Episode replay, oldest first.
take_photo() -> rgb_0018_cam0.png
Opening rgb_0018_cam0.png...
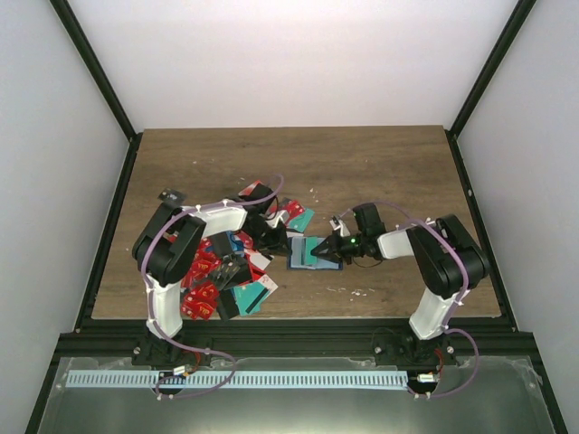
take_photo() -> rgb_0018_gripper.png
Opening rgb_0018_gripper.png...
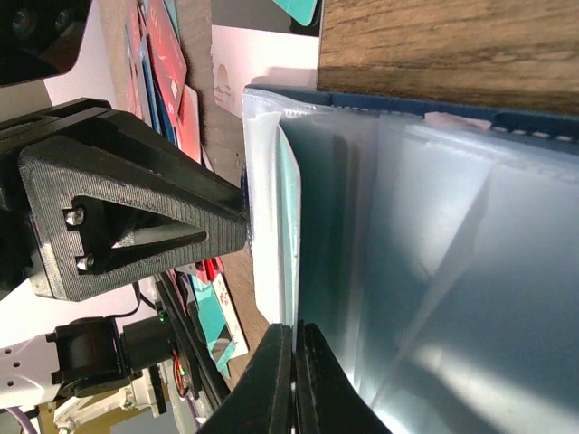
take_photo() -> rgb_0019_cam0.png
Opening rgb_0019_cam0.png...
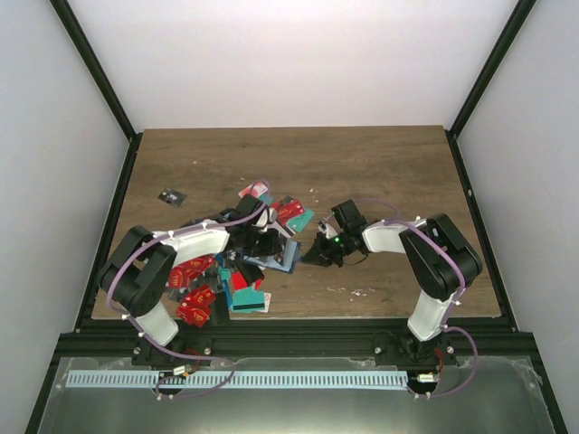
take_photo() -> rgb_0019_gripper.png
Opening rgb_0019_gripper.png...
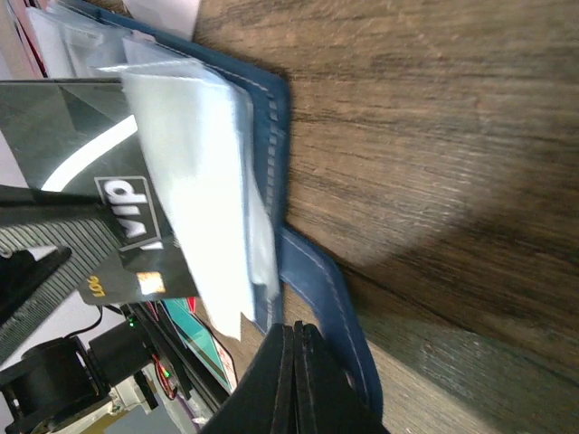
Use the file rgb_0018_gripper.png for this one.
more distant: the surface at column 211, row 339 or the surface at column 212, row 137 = surface at column 211, row 339
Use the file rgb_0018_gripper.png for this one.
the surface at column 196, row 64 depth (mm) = 193
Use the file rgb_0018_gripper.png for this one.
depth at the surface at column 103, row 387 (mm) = 417
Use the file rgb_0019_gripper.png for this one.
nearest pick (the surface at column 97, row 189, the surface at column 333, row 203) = surface at column 333, row 203
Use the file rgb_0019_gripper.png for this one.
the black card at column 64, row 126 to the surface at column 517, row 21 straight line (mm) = 107
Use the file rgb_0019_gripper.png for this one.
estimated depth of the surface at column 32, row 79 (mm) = 92
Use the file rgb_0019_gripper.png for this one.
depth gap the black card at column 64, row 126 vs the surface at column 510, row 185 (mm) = 48
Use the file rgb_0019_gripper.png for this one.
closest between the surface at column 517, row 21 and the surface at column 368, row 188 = surface at column 517, row 21
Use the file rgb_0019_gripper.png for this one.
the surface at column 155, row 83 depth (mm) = 89
